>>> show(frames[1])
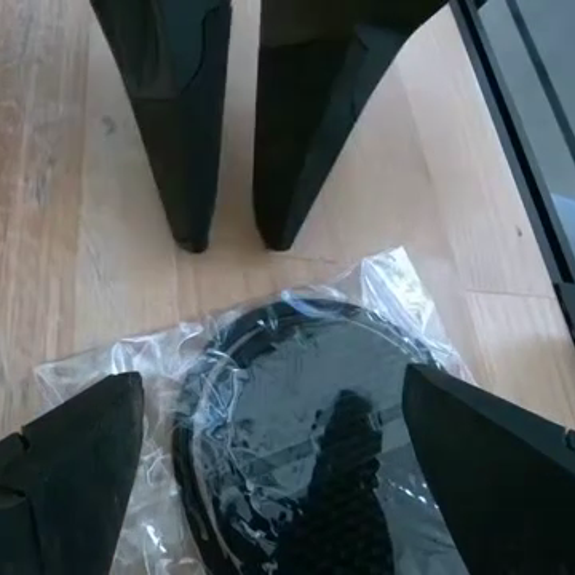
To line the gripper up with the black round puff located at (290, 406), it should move 0.006 meters right and 0.013 meters down.
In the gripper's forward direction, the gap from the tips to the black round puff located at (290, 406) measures 0.011 meters.
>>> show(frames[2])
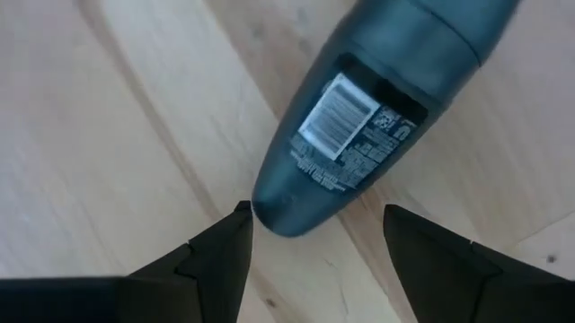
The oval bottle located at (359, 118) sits 0.040 meters from the gripper's fingertips.
